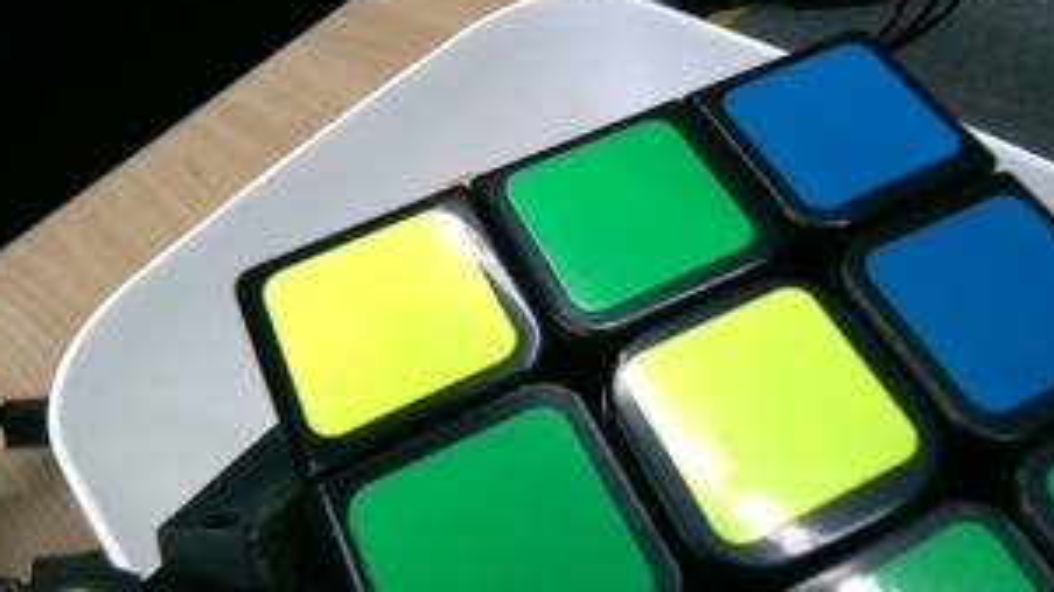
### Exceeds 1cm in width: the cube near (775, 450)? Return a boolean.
true

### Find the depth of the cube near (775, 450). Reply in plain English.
Along the camera's viewing axis, the cube near (775, 450) is 6.6cm out.

